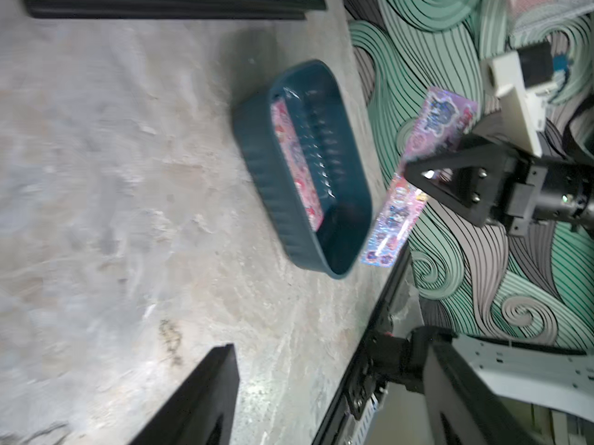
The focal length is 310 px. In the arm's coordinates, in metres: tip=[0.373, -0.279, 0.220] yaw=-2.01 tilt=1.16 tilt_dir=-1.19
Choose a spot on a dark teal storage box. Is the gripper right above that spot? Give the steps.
Dark teal storage box: at (345, 214)
Where the gripper would land: (65, 310)
Gap right in the image ~ 0.329 m
Gap up in the image ~ 0.102 m
Image right, in the arm's axes = (cos(yaw), sin(yaw)) = (cos(-2.01), sin(-2.01)) = (-0.425, -0.905)
Image up, in the arm's axes = (-sin(yaw), cos(yaw)) = (0.905, -0.425)
Move = gap right * image right + gap up * image up = 0.329 * (-0.425, -0.905) + 0.102 * (0.905, -0.425) = (-0.048, -0.341) m
Goal = tip + move = (0.373, -0.279) + (-0.048, -0.341) = (0.325, -0.620) m
Length of the move = sqrt((-0.048)**2 + (-0.341)**2) = 0.344 m
Lined up (within 0.02 m)? 0.344 >= 0.02, so no
